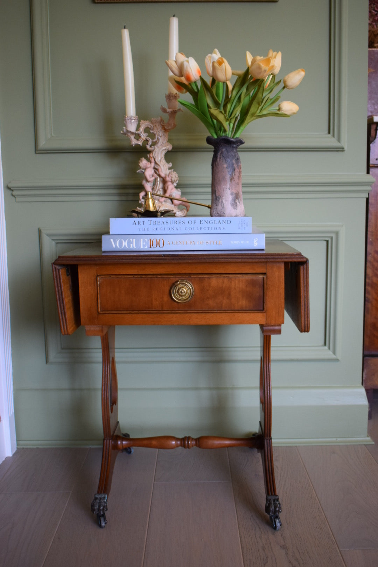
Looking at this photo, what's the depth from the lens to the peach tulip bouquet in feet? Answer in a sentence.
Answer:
It's 4.0 feet away.
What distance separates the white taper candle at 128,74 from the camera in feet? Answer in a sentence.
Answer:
Its depth is about 4.2 feet.
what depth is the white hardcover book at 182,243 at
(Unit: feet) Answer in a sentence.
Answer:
That's 3.8 feet.
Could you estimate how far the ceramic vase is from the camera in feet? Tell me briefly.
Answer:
Approximately 4.0 feet.
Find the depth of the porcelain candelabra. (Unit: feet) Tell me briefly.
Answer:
Close to 4.4 feet.
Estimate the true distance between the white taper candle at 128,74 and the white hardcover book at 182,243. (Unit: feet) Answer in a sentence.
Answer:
My estimate is 1.3 feet.
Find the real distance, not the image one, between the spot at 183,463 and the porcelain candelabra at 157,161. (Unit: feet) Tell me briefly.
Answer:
Roughly 2.2 feet in a straight line.
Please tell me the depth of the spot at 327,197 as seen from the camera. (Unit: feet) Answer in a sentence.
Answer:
The spot at 327,197 sits about 4.8 feet away.
